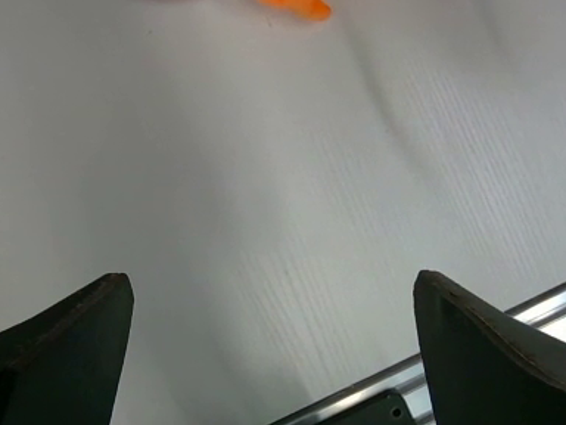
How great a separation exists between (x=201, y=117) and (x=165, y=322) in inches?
6.01

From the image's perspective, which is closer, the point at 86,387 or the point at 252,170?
the point at 86,387

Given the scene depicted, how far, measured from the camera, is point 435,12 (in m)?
0.430

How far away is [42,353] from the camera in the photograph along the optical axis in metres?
0.092

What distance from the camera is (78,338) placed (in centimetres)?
10.8

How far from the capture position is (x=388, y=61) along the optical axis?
429 millimetres

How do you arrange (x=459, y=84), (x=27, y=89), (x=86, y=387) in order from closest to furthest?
(x=86, y=387), (x=27, y=89), (x=459, y=84)

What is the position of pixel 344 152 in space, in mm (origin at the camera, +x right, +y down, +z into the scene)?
(45, -44, 430)

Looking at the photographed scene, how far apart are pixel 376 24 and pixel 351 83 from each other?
1.86 inches

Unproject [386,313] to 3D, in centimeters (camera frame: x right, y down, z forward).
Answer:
(7.9, 7.7, 44.0)

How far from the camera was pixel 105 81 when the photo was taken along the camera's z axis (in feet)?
1.339

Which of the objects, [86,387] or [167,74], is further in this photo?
[167,74]

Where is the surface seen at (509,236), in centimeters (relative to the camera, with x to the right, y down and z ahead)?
(17.4, 1.9, 44.7)

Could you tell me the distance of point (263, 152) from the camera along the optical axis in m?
0.423

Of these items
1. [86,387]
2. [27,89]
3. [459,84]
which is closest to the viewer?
[86,387]

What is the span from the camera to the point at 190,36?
0.413 meters

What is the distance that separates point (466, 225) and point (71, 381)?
38.3 cm

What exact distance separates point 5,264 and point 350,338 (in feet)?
0.852

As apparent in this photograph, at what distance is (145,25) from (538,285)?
356 mm

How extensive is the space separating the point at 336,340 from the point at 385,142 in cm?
15.3

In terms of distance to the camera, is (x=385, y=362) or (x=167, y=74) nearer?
(x=167, y=74)

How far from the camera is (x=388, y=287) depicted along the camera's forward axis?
1.441ft

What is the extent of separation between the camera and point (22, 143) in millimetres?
405
